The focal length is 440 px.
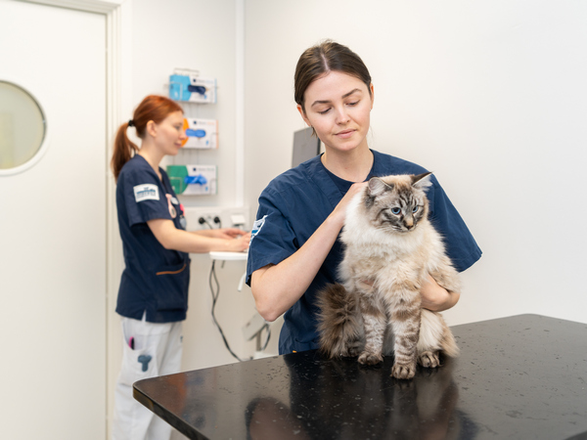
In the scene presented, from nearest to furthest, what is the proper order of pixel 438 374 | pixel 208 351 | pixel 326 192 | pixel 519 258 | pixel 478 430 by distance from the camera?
pixel 478 430, pixel 438 374, pixel 326 192, pixel 519 258, pixel 208 351

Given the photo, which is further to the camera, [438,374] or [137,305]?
[137,305]

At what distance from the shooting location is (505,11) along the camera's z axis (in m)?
1.58

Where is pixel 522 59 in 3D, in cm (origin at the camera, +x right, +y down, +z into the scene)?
(79, -56, 154)

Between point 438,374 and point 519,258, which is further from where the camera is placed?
point 519,258

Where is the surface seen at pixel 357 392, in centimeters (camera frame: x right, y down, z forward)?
(12, 33, 84)

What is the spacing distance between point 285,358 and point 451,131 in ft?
3.97

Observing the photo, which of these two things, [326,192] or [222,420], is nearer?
[222,420]

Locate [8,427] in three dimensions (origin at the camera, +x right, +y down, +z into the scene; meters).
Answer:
(-1.61, 1.18, 2.51)

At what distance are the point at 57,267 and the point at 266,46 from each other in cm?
196

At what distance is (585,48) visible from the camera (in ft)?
4.44

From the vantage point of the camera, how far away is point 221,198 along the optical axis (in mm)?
3307

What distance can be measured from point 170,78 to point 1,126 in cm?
101

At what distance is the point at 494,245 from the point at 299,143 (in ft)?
4.16

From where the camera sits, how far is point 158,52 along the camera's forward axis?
115 inches

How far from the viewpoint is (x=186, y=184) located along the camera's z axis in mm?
3021

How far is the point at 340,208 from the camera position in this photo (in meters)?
1.11

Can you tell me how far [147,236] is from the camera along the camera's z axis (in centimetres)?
230

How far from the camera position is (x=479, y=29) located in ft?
5.49

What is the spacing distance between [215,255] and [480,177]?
4.49ft

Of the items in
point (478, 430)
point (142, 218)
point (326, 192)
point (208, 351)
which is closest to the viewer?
point (478, 430)

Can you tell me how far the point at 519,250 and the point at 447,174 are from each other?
0.42 meters

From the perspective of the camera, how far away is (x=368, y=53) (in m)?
2.19
